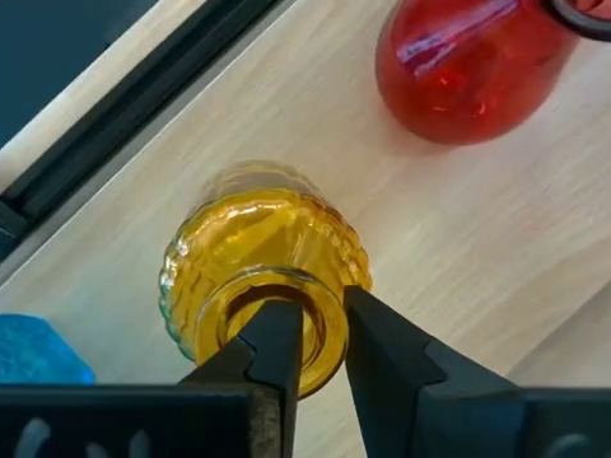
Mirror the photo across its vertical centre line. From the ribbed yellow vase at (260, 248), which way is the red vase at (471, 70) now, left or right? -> left
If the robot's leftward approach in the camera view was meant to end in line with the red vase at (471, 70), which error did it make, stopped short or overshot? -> overshot
